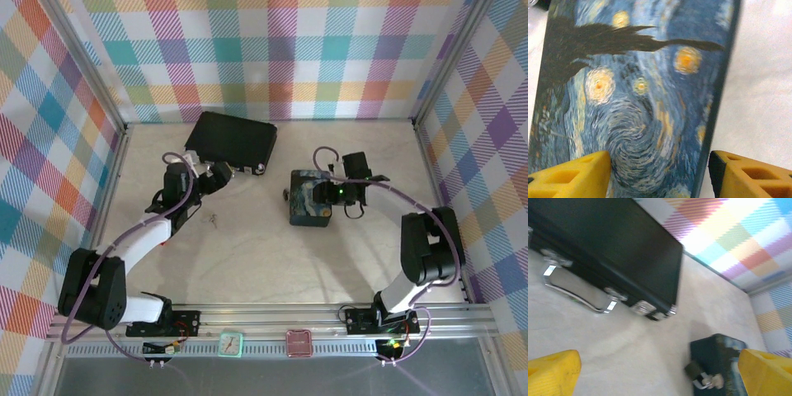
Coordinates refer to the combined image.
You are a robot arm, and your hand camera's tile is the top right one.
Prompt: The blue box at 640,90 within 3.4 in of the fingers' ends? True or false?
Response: True.

